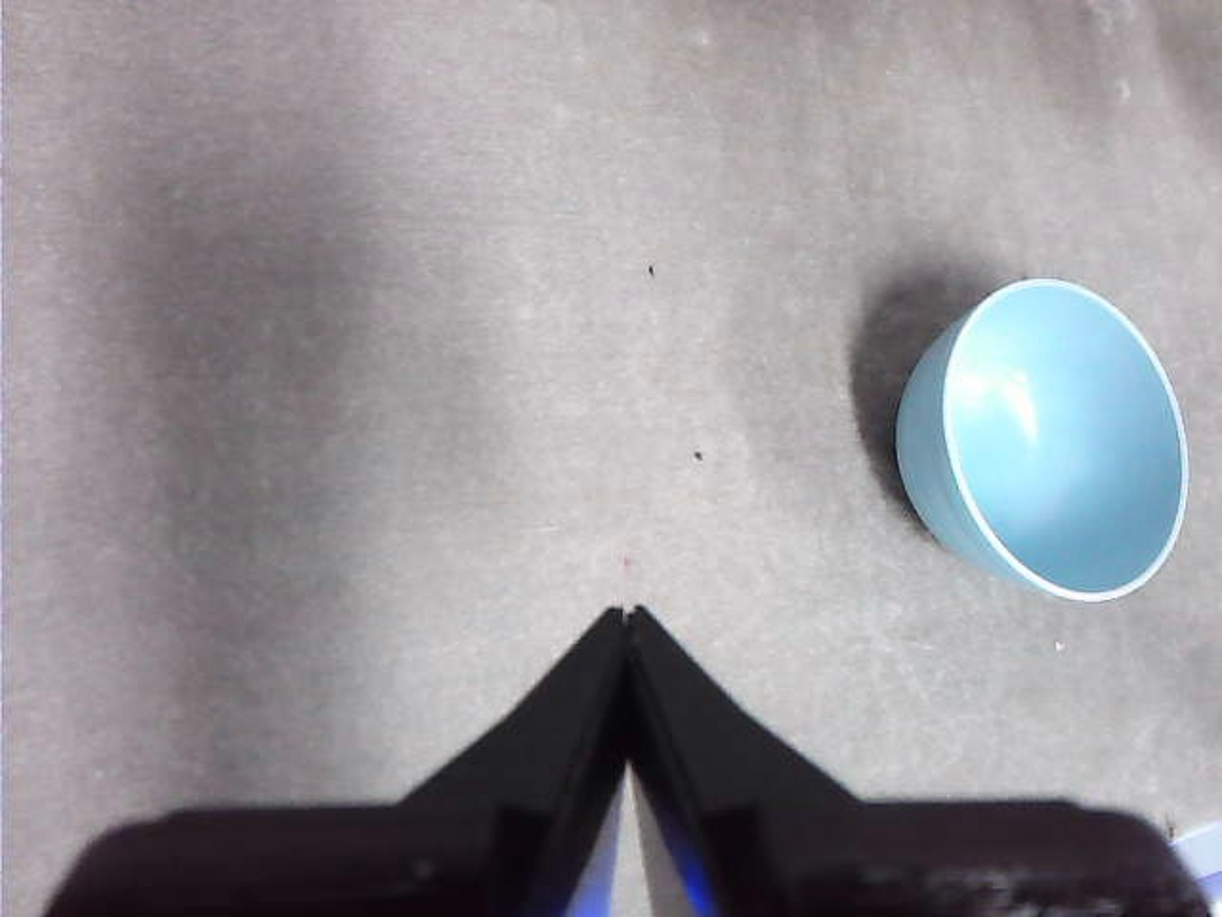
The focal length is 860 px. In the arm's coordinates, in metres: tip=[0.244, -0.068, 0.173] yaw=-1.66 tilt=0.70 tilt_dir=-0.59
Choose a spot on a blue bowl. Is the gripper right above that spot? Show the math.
Blue bowl: at (1041, 447)
Where the gripper would land: (437, 673)
Offset right in the picture ≈ 0.247 m
Offset up in the picture ≈ 0.090 m
Picture right, in the arm's axes = (cos(yaw), sin(yaw)) = (cos(-1.66), sin(-1.66)) = (-0.089, -0.996)
Picture up, in the arm's axes = (-sin(yaw), cos(yaw)) = (0.996, -0.089)
Move = offset right * picture right + offset up * picture up = 0.247 * (-0.089, -0.996) + 0.090 * (0.996, -0.089) = (0.068, -0.254) m
Target = tip + move = (0.244, -0.068) + (0.068, -0.254) = (0.312, -0.322) m
Distance to move = sqrt(0.068^2 + (-0.254)^2) = 0.263 m
Lined up (within 0.02 m)? 0.263 >= 0.02, so no
